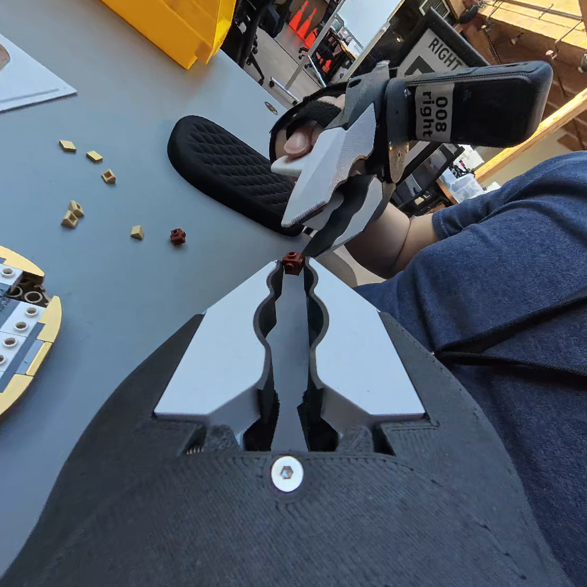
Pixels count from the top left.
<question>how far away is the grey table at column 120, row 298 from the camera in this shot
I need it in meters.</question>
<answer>0.177 metres from the camera.</answer>
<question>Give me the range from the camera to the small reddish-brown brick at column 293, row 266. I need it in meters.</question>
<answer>Looks like 0.142 metres.</answer>
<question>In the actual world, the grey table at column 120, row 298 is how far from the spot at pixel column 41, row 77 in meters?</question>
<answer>Looks like 0.208 metres.</answer>
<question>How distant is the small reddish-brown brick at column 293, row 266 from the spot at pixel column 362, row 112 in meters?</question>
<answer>0.105 metres or so.</answer>
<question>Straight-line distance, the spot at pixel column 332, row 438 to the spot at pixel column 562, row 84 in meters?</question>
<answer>Estimated: 7.451 metres.</answer>
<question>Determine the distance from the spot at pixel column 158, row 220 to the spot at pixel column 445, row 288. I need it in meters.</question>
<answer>It comes to 0.258 metres.</answer>
